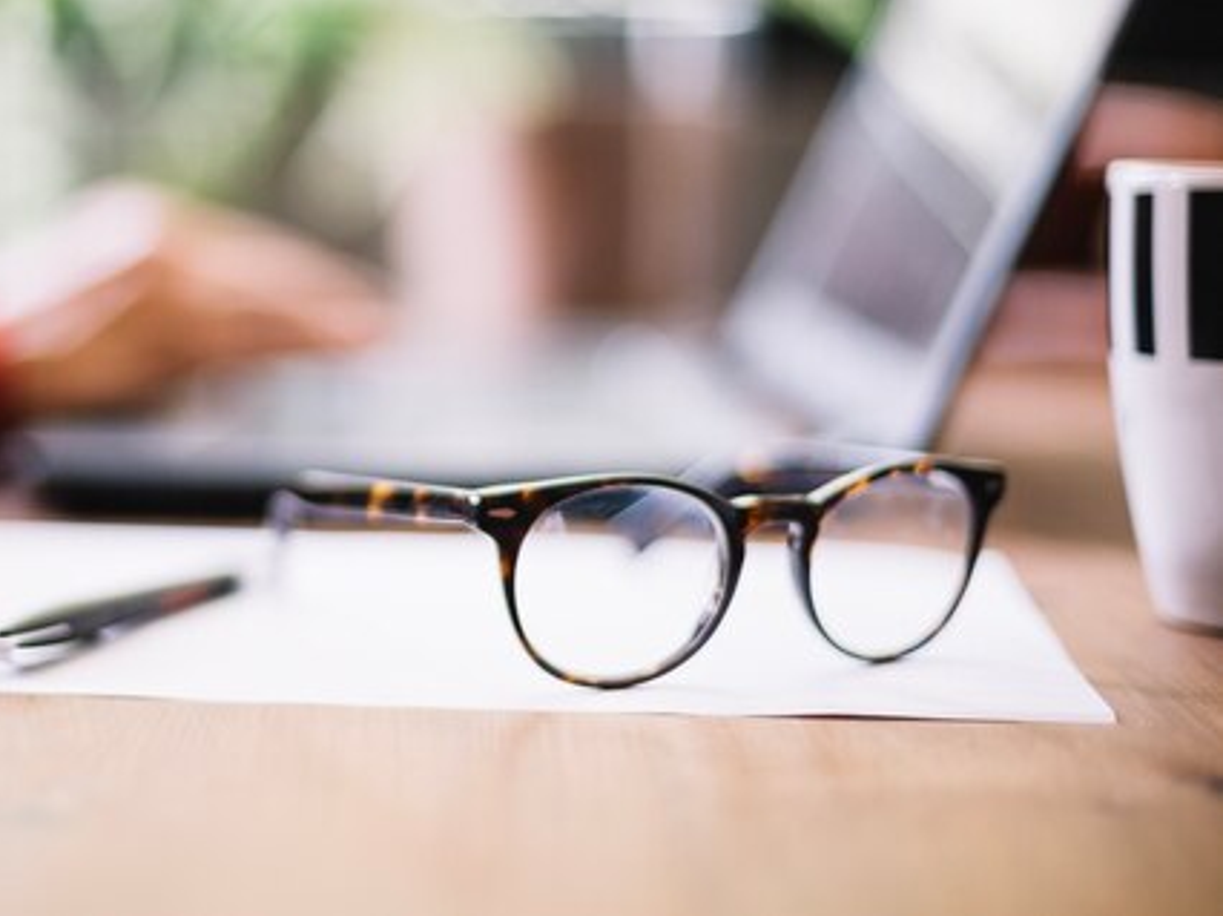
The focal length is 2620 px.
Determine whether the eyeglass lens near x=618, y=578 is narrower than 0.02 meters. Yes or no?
No.
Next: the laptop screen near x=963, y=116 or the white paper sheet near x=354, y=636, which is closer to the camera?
The white paper sheet.
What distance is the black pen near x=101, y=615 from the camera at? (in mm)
630 millimeters.
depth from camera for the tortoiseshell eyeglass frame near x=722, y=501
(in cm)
62.5 centimeters.
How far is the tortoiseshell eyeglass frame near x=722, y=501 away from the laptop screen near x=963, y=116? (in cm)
37.2 centimeters.
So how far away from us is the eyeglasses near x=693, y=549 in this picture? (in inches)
24.9 inches.
